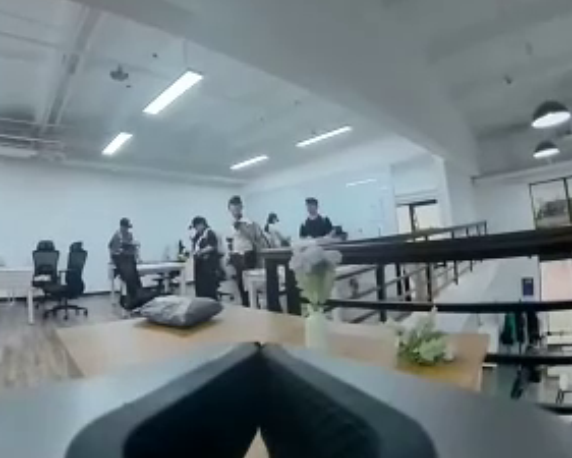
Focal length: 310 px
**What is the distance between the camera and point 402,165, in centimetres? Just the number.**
498

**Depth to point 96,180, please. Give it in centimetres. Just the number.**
542

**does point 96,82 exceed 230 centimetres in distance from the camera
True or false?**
true

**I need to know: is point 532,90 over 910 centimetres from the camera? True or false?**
false

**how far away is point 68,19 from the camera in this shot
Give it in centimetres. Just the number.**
220

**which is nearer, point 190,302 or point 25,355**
point 190,302

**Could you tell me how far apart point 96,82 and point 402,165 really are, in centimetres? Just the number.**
502

